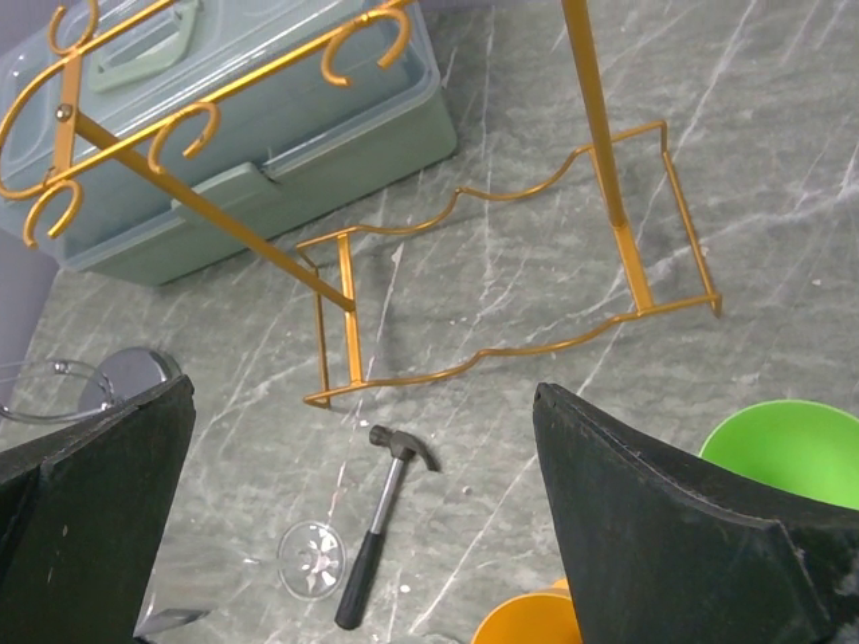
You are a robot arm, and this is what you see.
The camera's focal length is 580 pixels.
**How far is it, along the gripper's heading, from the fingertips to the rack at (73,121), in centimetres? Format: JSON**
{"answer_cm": 16.3}

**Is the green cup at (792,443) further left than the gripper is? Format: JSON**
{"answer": false}

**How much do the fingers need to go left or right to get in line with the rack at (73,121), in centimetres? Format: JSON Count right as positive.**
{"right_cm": -14.0}

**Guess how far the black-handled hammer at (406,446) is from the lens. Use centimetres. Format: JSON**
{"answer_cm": 49.1}

